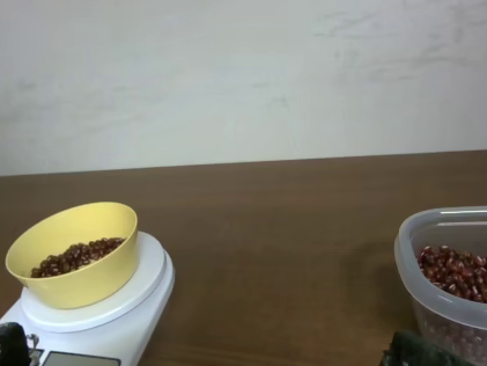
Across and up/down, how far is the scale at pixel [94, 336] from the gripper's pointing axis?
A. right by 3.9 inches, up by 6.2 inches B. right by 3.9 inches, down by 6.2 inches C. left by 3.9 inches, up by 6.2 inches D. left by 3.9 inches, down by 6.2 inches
D. left by 3.9 inches, down by 6.2 inches
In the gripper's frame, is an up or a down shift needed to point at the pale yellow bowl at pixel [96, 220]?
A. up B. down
B. down
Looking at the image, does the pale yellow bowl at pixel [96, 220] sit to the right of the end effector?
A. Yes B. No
B. No
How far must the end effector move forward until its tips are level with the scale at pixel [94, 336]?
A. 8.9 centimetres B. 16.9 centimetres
B. 16.9 centimetres
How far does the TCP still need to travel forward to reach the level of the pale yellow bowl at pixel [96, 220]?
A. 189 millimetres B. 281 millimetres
B. 281 millimetres
